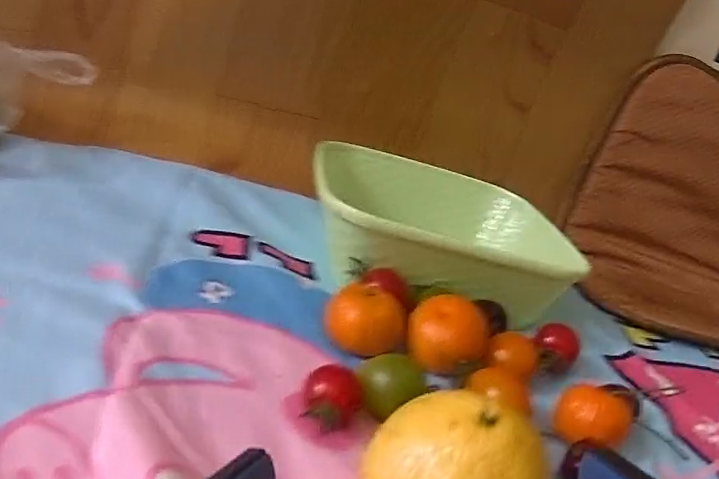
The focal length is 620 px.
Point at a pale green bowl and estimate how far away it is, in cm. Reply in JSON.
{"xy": [382, 230], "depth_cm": 31.8}
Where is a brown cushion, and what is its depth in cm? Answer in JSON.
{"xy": [708, 208], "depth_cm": 58.9}
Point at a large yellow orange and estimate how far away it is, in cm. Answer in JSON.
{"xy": [455, 476], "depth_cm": 18.3}
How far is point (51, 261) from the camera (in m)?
0.262
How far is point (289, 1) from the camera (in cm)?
42.8
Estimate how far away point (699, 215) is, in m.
0.593
